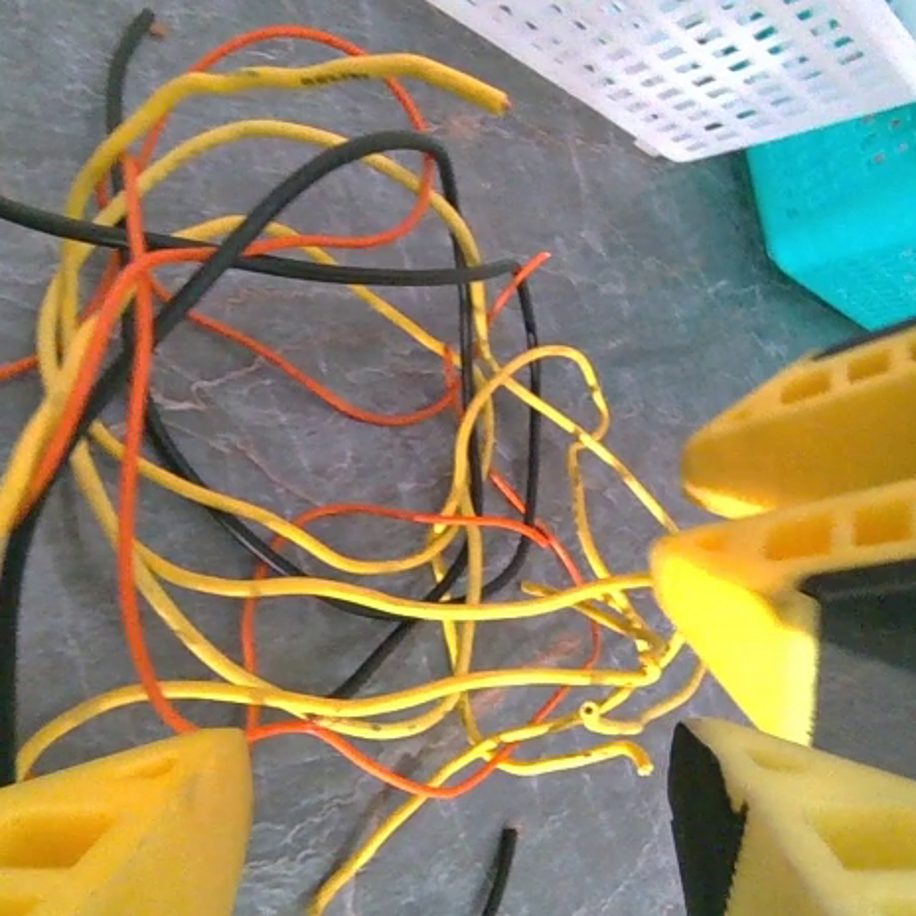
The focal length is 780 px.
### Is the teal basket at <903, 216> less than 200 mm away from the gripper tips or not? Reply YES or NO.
NO

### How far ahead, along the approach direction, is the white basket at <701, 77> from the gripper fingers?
23.5 cm

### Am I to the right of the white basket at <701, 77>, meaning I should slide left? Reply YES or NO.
NO

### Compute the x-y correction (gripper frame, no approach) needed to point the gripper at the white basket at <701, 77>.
right by 8.4 cm, then up by 8.0 cm

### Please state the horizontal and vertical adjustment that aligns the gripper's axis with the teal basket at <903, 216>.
right by 18.7 cm, then up by 2.9 cm

